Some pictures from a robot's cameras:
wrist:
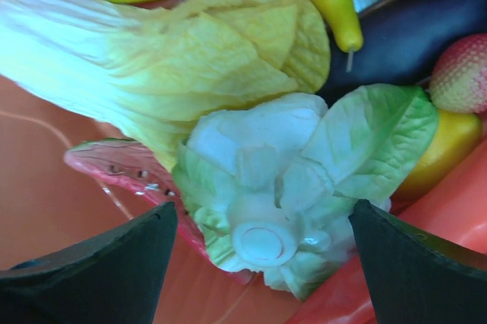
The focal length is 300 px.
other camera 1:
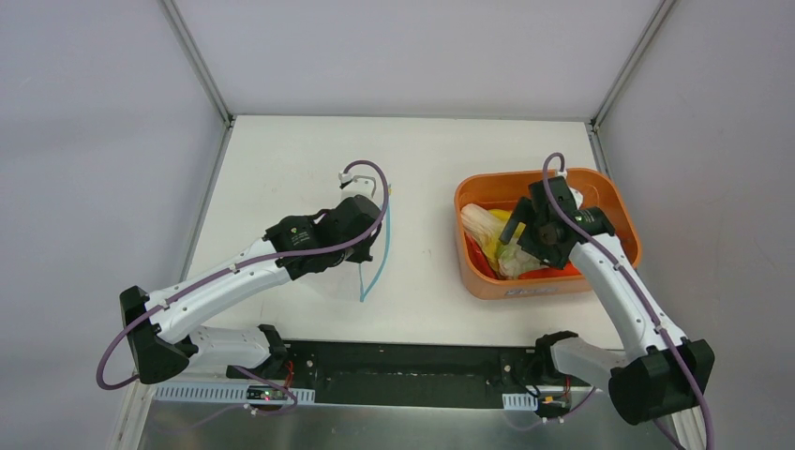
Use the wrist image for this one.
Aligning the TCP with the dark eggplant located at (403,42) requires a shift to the right.
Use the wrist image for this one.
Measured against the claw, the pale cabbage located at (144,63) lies left.
